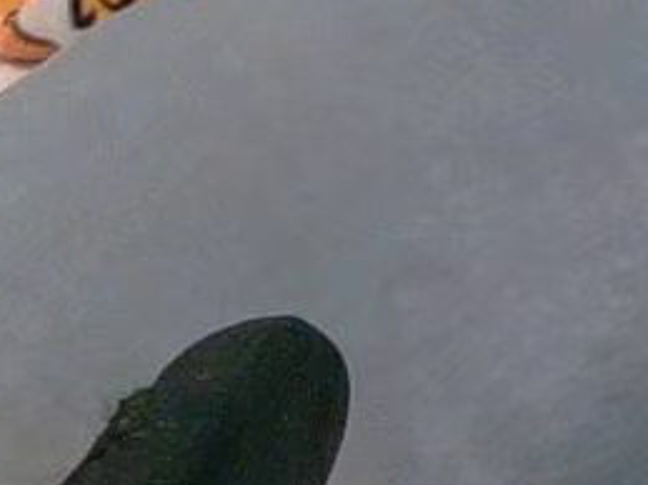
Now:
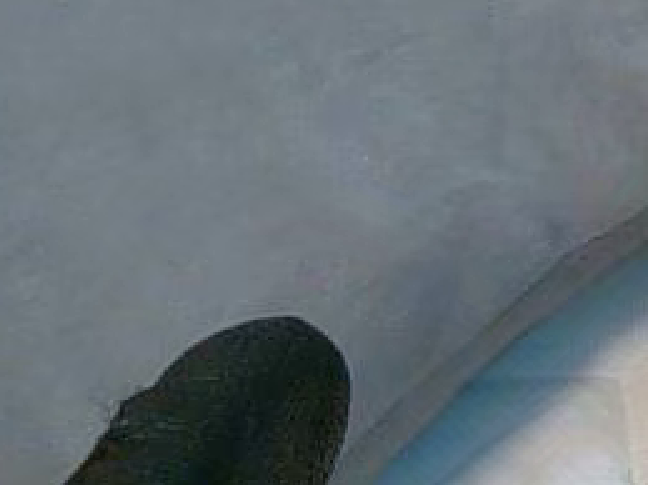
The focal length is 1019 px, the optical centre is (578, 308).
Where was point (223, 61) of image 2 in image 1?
[589, 121]
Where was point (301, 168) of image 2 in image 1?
[646, 225]
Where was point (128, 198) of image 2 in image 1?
[498, 231]
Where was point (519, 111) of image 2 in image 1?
out of view
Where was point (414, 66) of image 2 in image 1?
out of view
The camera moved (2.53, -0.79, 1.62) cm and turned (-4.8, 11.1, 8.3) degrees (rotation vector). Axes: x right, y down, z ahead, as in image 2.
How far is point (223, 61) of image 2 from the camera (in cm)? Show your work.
Same point in image 1: (589, 121)
Lens distortion: small
With the camera's turn undone = (589, 121) rotated by (4.8, -11.1, -8.3) degrees = (353, 42)
Shift in x = 353 - 223 = 130 px
Pixels from centre = 353 - 578 = -225 px
Depth = (focal length × move right - pixels from centre × move ahead) / shift = (1019 × 2.53 - (-225) × 1.62) / 130 = (2578.07 - (-364.5)) / 130 = 2942.57 / 130 = 22.6 cm
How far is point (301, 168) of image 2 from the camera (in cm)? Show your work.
Same point in image 1: (646, 225)
Lens distortion: small
With the camera's turn undone = (646, 225) rotated by (4.8, -11.1, -8.3) degrees = (429, 143)
Shift in x = 429 - 301 = 128 px
Pixels from centre = 429 - 578 = -149 px
Depth = (focal length × move right - pixels from centre × move ahead) / shift = (1019 × 2.53 - (-149) × 1.62) / 128 = (2578.07 - (-241.38)) / 128 = 2819.45 / 128 = 22.0 cm
